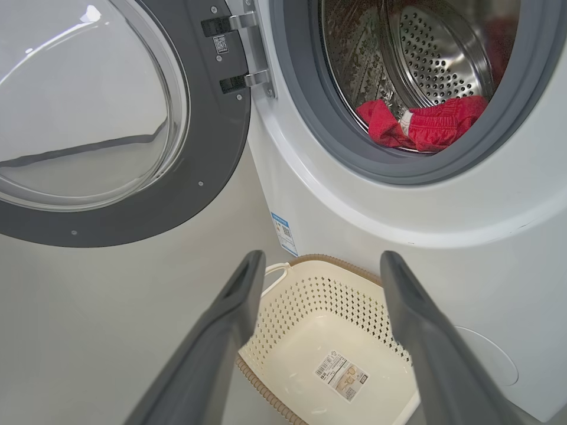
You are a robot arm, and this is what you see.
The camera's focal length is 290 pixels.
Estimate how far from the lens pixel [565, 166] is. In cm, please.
About 19.1cm.
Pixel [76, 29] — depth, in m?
About 0.324m.
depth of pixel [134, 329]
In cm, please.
About 61.4cm.
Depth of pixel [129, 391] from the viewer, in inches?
About 19.8in.
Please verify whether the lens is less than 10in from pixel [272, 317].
No.
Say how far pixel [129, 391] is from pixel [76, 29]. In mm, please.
About 535mm.
